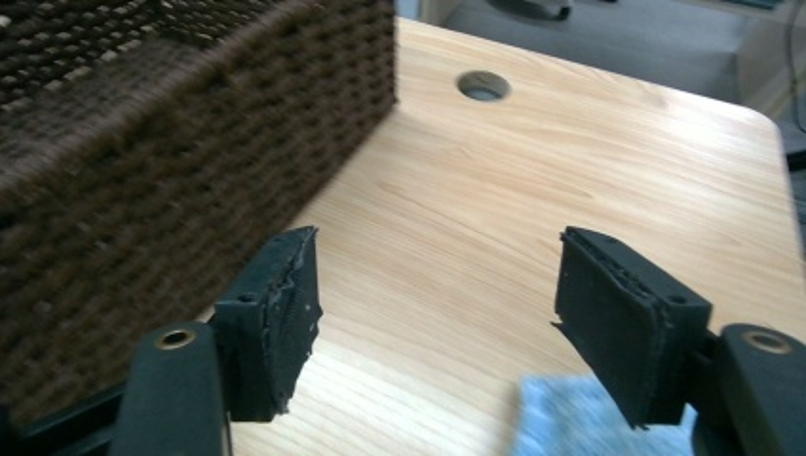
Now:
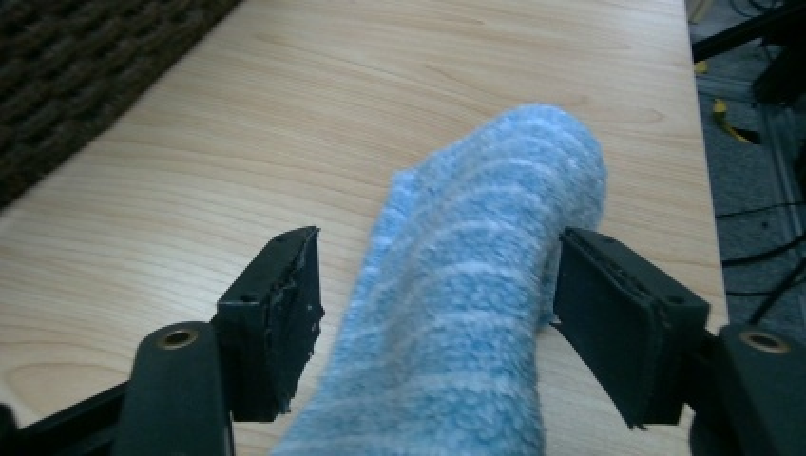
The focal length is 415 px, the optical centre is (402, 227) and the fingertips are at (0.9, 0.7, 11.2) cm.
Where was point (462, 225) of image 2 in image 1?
out of view
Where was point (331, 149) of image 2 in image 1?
[451, 327]
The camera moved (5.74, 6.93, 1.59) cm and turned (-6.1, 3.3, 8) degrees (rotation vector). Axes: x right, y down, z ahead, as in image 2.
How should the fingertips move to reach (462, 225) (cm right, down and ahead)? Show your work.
Same point in image 1: out of view, so can't triangulate
Depth by eye ≈ 12.2 cm
Right of the camera = (x − centre x) × depth / focal length = (462 − 402) × 12.2 / 415 = 1.8 cm
Down from the camera = (y − centre y) × depth / focal length = (225 − 227) × 12.2 / 415 = -0.1 cm
From the fingertips = (right, down, depth) − fingertips = (1.8, -0.1, 12.2) − (0.9, 0.7, 11.2) = (0.9, -0.8, 1.0) cm
If I closed now, would that point be between the fingertips? maybe
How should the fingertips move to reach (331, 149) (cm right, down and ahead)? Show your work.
Same point in image 1: (451, 327)
Lens distortion: small
Without the rotation = (451, 327) rotated by (6.1, -3.3, -8) degrees = (436, 275)
Disparity in y = 275 − 149 = 126 px
Pixels from centre = 275 − 227 = 48 px
Depth = (focal length × move down − pixels from centre × move ahead) / disparity = (415 × 6.93 − 48 × 1.59) / 126 = (2875.95 − 76.32) / 126 = 2799.63 / 126 = 22.2 cm
Right of the camera = (x − centre x) × depth / focal length = (331 − 402) × 22.2 / 415 = -3.8 cm
Down from the camera = (y − centre y) × depth / focal length = (149 − 227) × 22.2 / 415 = -4.2 cm
From the fingertips = (right, down, depth) − fingertips = (-3.8, -4.2, 22.2) − (0.9, 0.7, 11.2) = (-4.7, -4.9, 11.0) cm
If I closed now, would that point be between the fingertips? no
